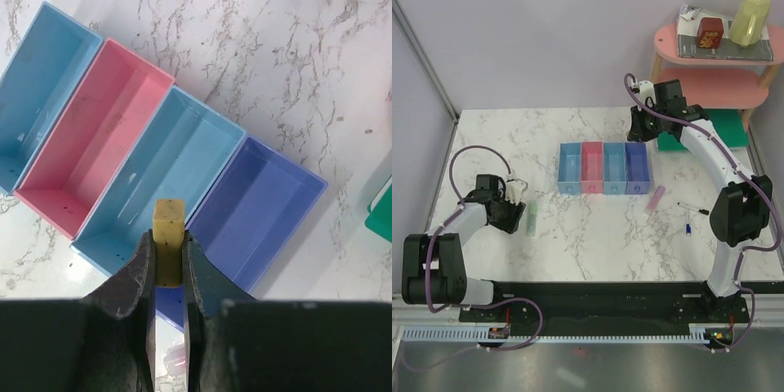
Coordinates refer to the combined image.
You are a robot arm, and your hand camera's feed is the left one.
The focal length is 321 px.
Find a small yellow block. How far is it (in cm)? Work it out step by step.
Pixel: (167, 233)
Opposite edges: (165, 287), (169, 199)
Span in the image = √((169 - 165)² + (287 - 199)²) = 88 px
Actual span ≈ 3.9 cm
Depth = focal length × actual span / span in the image = 321 × 3.9 / 88 = 14.2 cm
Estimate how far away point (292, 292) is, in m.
0.320
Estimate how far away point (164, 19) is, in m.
0.338
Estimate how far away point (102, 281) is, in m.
0.361
